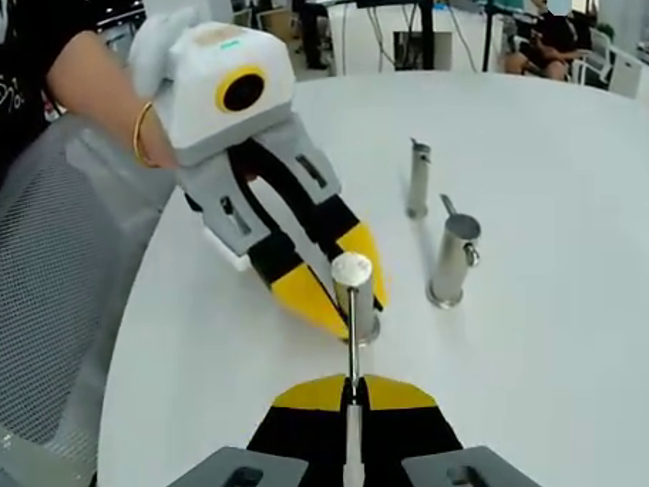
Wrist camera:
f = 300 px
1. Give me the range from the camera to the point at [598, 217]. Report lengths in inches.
8.1 in
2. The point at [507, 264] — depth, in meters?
0.193 m
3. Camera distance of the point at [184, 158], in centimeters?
14.2 cm
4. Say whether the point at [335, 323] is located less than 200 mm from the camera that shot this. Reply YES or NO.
YES
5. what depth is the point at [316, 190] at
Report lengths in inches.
6.6 in
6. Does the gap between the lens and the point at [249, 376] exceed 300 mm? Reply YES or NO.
NO
